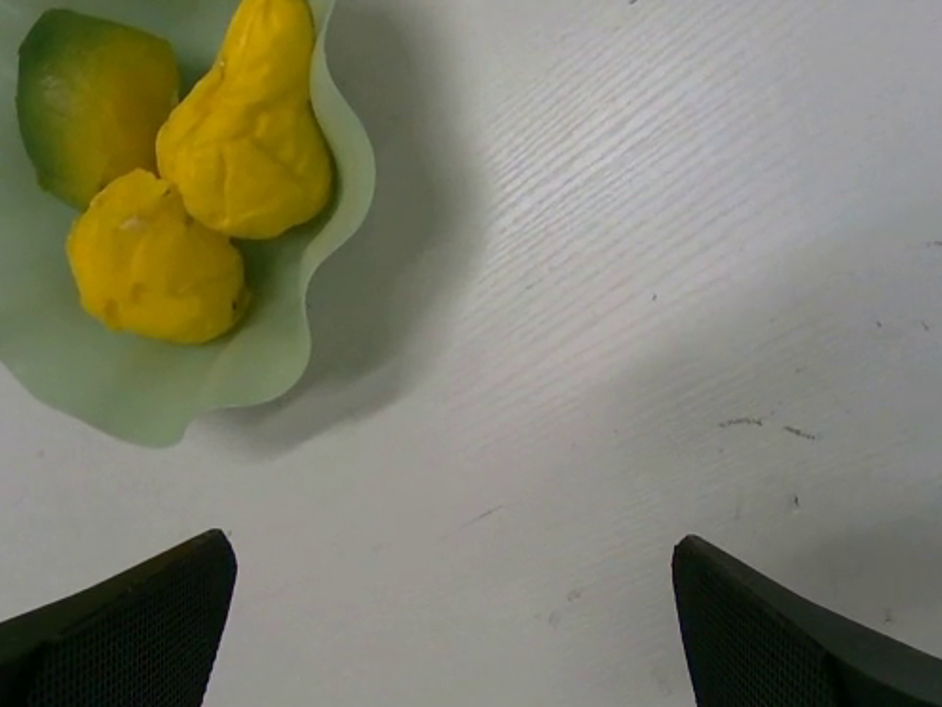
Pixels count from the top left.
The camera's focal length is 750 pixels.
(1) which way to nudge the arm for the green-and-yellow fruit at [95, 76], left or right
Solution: left
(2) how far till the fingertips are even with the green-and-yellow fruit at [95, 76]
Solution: 22.4cm
